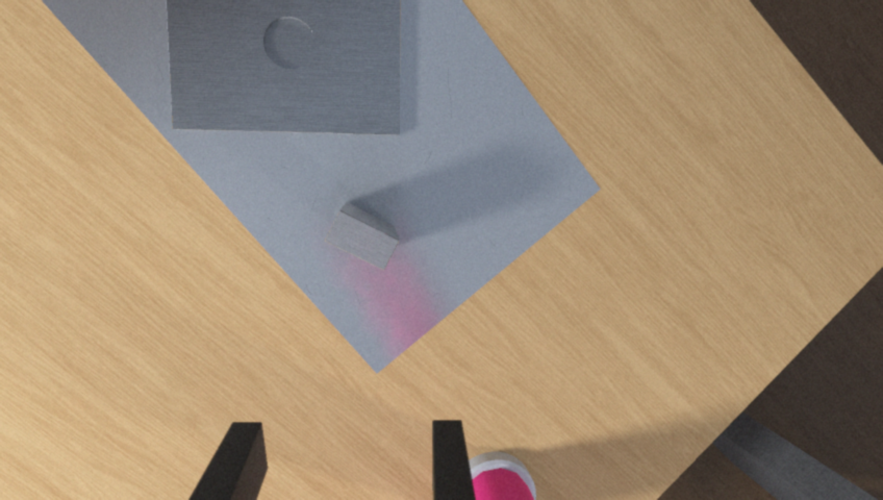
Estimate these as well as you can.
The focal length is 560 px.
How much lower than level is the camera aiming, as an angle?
~79 degrees
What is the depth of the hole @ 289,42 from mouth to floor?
~0.7 centimeters
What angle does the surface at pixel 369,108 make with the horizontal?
~0 degrees
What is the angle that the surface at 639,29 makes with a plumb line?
~90 degrees
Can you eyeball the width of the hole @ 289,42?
~4.6 centimeters
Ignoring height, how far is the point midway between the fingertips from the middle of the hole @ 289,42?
~19.4 centimeters
